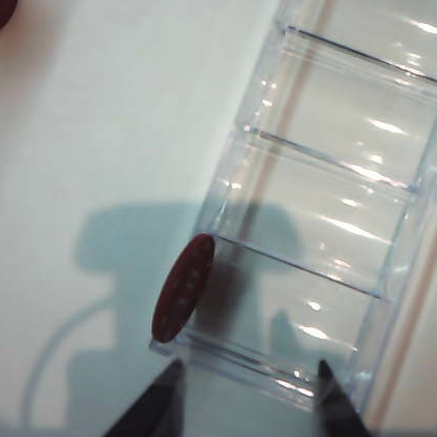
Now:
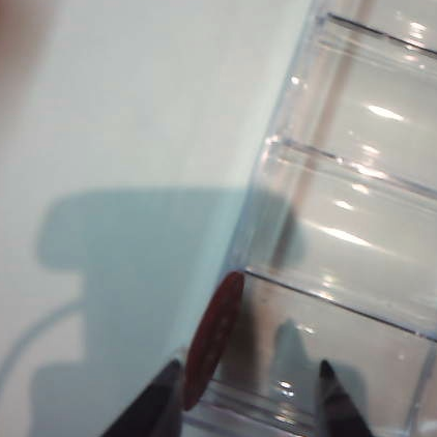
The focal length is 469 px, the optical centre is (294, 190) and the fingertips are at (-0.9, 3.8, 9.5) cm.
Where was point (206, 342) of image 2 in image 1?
[179, 285]
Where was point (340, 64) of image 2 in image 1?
[301, 67]
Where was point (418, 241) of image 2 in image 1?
[363, 215]
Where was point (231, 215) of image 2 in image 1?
[207, 190]
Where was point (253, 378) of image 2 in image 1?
[223, 327]
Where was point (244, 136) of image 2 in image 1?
[220, 124]
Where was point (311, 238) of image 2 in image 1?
[273, 211]
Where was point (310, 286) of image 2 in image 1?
[272, 250]
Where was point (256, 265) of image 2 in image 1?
[227, 232]
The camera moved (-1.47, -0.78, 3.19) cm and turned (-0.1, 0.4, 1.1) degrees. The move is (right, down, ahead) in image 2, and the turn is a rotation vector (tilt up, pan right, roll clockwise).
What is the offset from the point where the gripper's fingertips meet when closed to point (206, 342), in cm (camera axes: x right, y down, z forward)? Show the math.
Same point in image 1: (179, 285)
Lens distortion: small
Without the rotation = (179, 285) rotated by (0.1, -0.4, -1.1) degrees = (177, 287)
Parallax in y = 287 - 342 = -55 px
Pixels from centre = 287 - 190 = 97 px
Depth = (focal length * move down - pixels from centre * move ahead) / parallax = (469 * (-0.78) - 97 * 3.19) / (-55) = (-365.82 - 309.43) / (-55) = -675.25 / (-55) = 12.3 cm
Right of the camera = (x - centre x) * depth / focal length = (206 - 294) * 12.3 / 469 = -2.3 cm
Down from the camera = (y - centre y) * depth / focal length = (342 - 190) * 12.3 / 469 = 4.0 cm
Offset = (right, down, depth) - fingertips = (-2.3, 4.0, 12.3) - (-0.9, 3.8, 9.5) = (-1.4, 0.2, 2.8) cm
Between the fingers? no
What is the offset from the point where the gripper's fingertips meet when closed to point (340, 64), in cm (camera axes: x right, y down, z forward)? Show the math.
Same point in image 1: (301, 67)
Lens distortion: small
Without the rotation = (301, 67) rotated by (0.1, -0.4, -1.1) degrees = (295, 66)
Parallax in x = 295 - 340 = -45 px
Pixels from centre = 295 - 294 = 1 px
Depth = (focal length * move right - pixels from centre * move ahead) / parallax = (469 * (-1.47) - 1 * 3.19) / (-45) = (-689.43 - 3.19) / (-45) = -692.62 / (-45) = 15.4 cm
Right of the camera = (x - centre x) * depth / focal length = (340 - 294) * 15.4 / 469 = 1.5 cm
Down from the camera = (y - centre y) * depth / focal length = (64 - 190) * 15.4 / 469 = -4.1 cm
Offset = (right, down, depth) - fingertips = (1.5, -4.1, 15.4) - (-0.9, 3.8, 9.5) = (2.4, -7.9, 5.9) cm
Between the fingers? no
